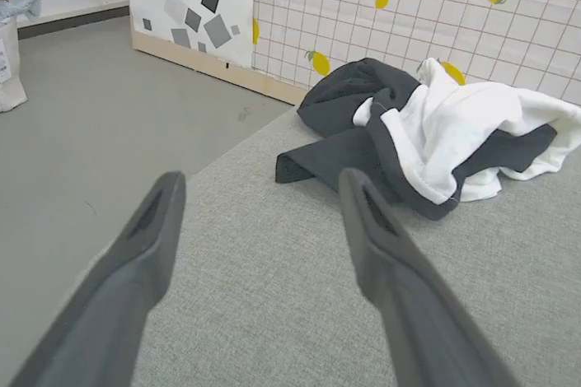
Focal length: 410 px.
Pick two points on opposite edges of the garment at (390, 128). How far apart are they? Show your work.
Physical span ≈ 24.3 cm
Opposite edges: (300, 107), (557, 169)
Apparent span = √((557 − 300)² + (169 − 107)²) = 264 px
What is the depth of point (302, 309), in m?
0.238
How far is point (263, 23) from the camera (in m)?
1.212
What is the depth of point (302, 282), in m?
0.255
